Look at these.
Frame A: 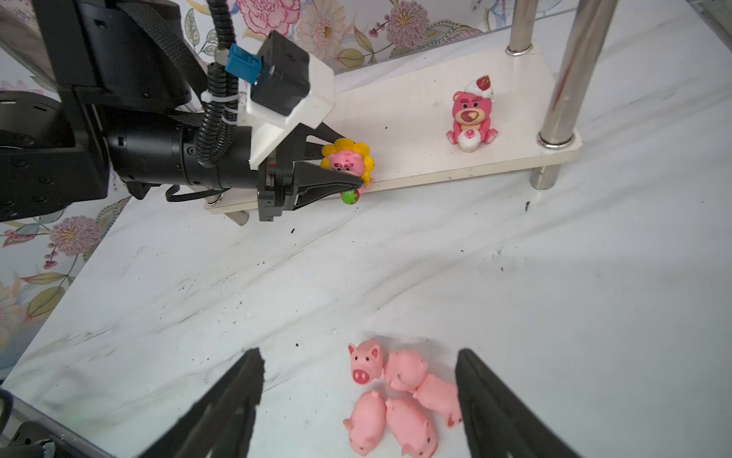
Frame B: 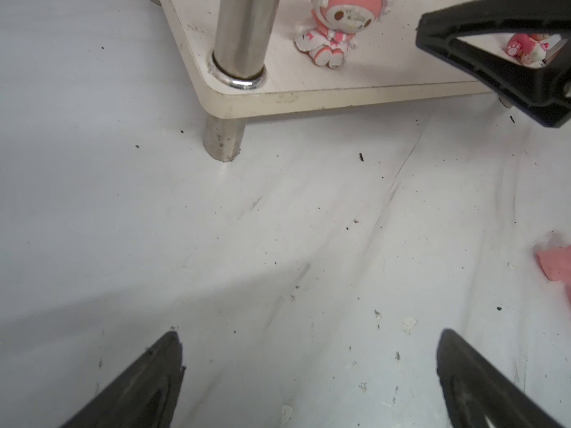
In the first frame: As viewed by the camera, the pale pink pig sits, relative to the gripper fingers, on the right.
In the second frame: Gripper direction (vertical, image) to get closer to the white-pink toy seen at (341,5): up.
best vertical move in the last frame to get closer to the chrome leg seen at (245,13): up
